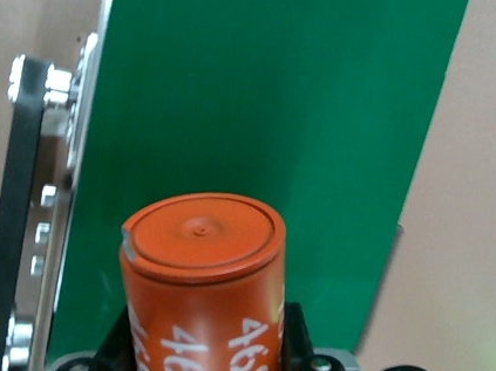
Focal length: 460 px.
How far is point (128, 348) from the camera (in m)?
0.134
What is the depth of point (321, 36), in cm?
18.0
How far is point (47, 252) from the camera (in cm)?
17.4
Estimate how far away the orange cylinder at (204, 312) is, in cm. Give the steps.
Real size ~ 4.1 cm
Edge pixels: (129, 312), (283, 312)
Size in pixels = 283 - 129 = 154 px
Depth = focal length * real size / size in pixels = 460 * 4.1 / 154 = 12.2 cm
